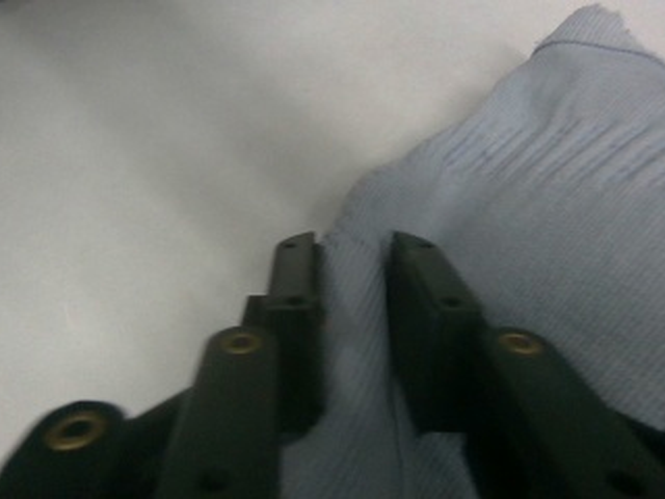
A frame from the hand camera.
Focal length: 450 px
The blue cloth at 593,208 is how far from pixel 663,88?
31 millimeters
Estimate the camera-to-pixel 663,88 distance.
96 millimeters
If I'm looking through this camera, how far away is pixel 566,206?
92 millimeters
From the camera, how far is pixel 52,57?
138 millimeters
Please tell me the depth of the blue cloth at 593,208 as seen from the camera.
91 millimeters
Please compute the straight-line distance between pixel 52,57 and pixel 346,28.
96 millimeters
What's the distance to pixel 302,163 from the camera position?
131 millimeters
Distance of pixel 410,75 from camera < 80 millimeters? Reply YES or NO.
NO
